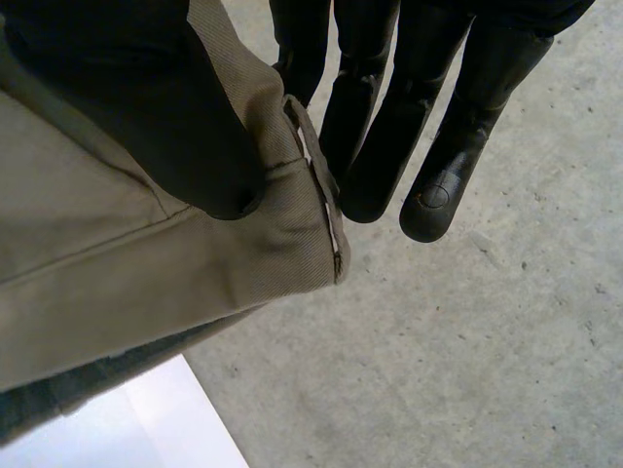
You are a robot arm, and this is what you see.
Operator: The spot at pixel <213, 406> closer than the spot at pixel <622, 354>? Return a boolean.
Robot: False
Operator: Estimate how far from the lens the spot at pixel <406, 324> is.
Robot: Around 25.6 inches
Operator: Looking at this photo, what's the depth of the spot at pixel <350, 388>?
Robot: Around 26.0 inches
